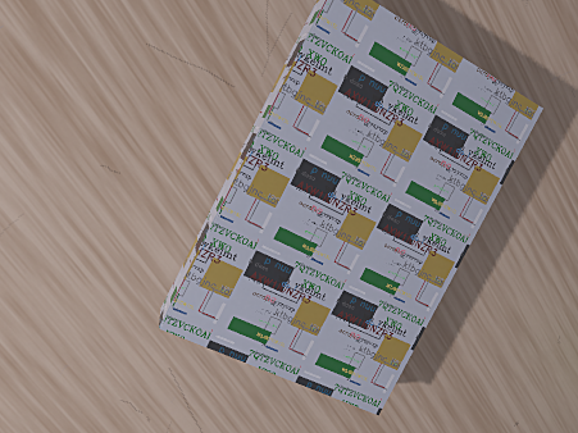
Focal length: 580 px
the book located at column 349, row 204–point column 488, row 30 distance (inches)	5.4
point column 72, row 36 to point column 169, row 350 dist (inches)	7.0
Euclidean distance point column 454, row 163 to point column 347, row 31 (inches)	3.6
measured depth of the book located at column 349, row 204 (inches)	12.2
point column 454, row 163 camera range (inches)	12.4
point column 488, row 30 camera distance (inches)	13.3
